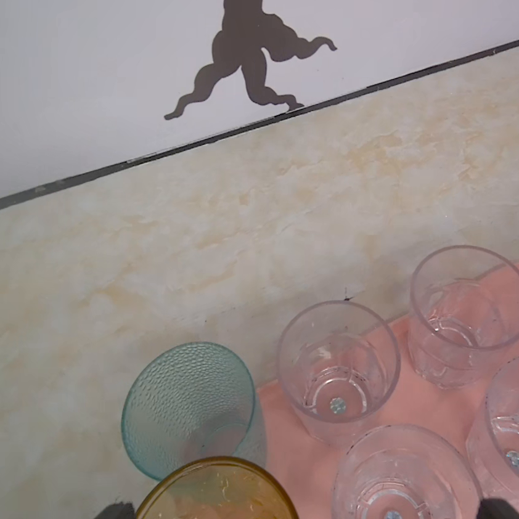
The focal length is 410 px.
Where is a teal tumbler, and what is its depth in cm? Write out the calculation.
Position in the image: (173, 389)
Edges: (122, 418), (258, 400)
Span in the image = √((258 − 122)² + (418 − 400)²) = 137 px
Actual span ≈ 8.1 cm
Distance from the camera = focal length × actual span / span in the image = 410 × 8.1 / 137 = 24.2 cm
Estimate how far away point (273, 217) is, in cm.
47.8
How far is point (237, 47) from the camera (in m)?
0.540
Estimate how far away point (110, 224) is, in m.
0.497
